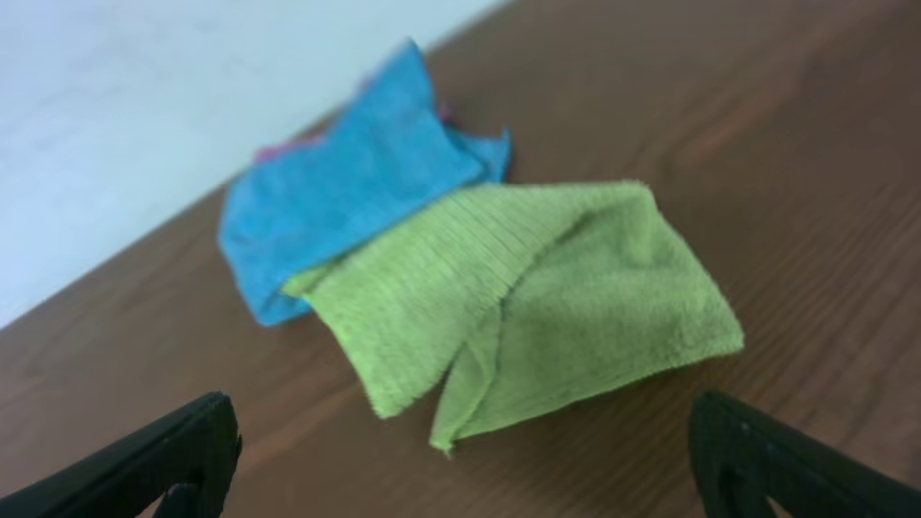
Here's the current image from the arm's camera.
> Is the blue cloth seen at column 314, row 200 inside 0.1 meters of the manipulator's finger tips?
No.
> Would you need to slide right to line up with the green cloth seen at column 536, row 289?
Yes.
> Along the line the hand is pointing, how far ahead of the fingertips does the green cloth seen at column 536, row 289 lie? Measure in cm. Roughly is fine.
The green cloth seen at column 536, row 289 is 16 centimeters ahead.
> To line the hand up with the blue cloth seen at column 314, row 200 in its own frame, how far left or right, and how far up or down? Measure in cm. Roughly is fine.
It's 10 centimeters left and 3 centimeters down in the gripper's frame.
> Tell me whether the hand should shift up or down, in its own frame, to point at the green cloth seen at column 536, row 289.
Move the gripper down.
